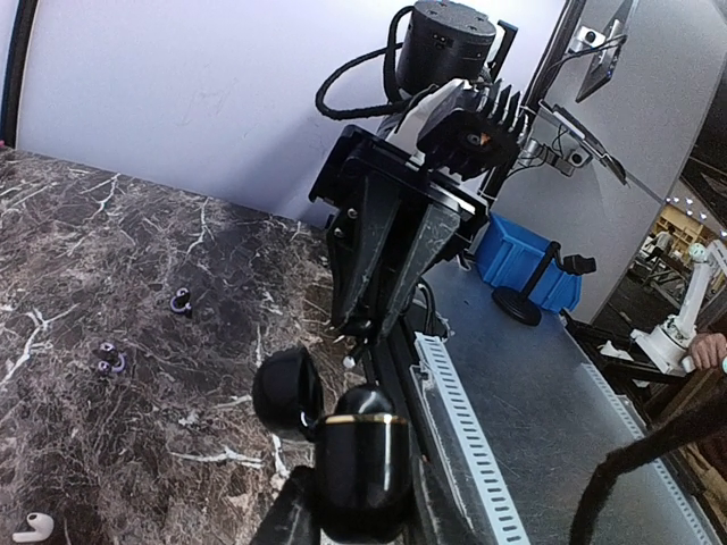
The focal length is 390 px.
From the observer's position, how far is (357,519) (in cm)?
6.8

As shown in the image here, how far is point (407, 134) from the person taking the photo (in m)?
0.21

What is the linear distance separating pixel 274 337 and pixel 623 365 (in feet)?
2.25

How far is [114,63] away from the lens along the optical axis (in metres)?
0.55

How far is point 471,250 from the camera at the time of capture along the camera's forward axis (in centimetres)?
85.6

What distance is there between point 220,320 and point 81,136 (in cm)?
55.2

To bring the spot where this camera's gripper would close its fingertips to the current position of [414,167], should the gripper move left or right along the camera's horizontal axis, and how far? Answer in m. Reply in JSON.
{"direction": "right", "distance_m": 0.031}

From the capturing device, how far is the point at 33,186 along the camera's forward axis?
44.3cm

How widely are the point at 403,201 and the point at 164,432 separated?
0.24m

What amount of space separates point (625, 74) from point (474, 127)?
3.710 ft

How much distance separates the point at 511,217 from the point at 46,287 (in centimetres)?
104.9

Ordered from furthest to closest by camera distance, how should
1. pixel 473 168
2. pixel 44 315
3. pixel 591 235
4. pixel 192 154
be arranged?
pixel 591 235 > pixel 192 154 > pixel 44 315 > pixel 473 168

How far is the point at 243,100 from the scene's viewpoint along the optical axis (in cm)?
63.1

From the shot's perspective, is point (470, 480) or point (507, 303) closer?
point (470, 480)

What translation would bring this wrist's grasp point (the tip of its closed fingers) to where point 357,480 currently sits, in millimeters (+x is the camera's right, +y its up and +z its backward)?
(-2, 13, 22)

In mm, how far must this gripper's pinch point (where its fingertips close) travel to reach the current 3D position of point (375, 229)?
126

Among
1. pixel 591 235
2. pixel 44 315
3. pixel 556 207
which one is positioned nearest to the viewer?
pixel 44 315

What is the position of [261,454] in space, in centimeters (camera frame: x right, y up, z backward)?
(-7.2, -14.1, -27.8)

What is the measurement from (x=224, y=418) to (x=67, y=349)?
0.15 metres

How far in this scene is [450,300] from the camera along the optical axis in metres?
0.64

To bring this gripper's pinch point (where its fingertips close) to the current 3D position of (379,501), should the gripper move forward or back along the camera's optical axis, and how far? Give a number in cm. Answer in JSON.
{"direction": "back", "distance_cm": 2.3}

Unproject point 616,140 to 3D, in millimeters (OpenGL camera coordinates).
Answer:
(792, 405, -946)

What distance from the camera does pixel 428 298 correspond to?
589 millimetres

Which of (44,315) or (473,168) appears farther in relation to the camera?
(44,315)

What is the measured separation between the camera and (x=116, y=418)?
24.6 centimetres

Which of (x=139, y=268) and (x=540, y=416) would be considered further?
(x=540, y=416)

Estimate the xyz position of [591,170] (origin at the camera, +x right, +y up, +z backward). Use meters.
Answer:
(0.709, 0.309, -0.990)
